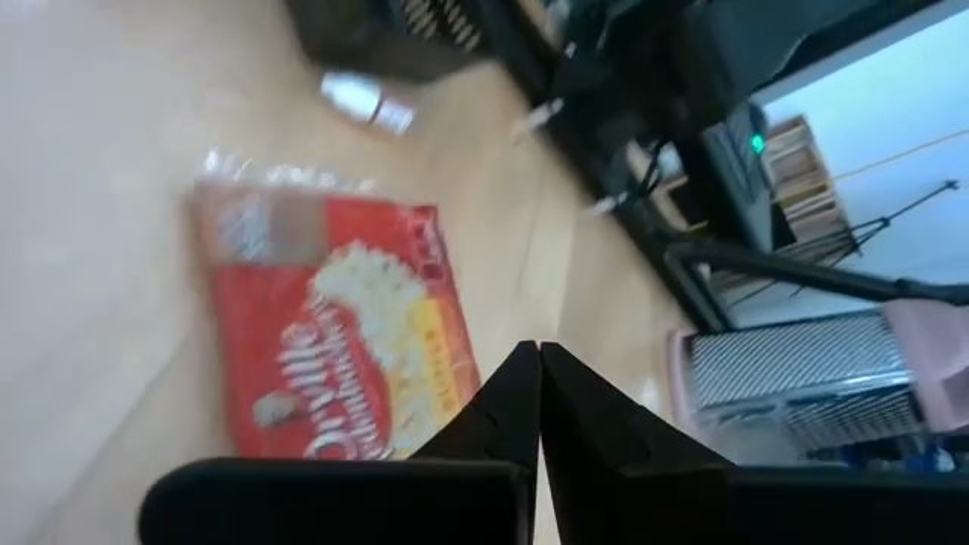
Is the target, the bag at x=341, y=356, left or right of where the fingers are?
Left.
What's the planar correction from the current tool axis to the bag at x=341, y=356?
Left by 6.9 centimeters, down by 4.1 centimeters.
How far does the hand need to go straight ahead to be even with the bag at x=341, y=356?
~7.5 centimeters.
